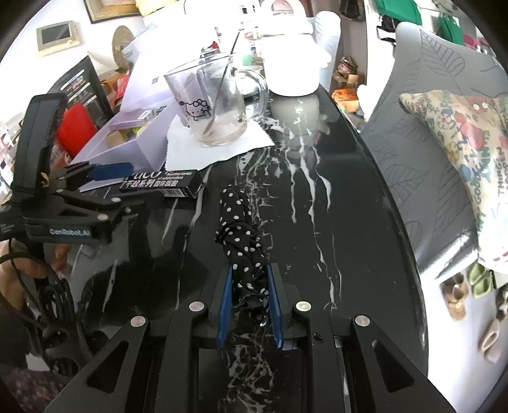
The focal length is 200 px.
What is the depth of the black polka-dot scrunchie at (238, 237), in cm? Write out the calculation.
True size ≈ 2.4 cm
Edges: (225, 253), (261, 243)
Size in pixels = √((261 − 225)² + (253 − 243)²) = 37 px
Distance from the camera = focal length × true size / size in pixels = 200 × 2.4 / 37 = 13.0 cm
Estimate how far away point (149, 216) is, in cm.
18.8
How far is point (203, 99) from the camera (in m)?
0.173
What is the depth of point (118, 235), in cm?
18.2
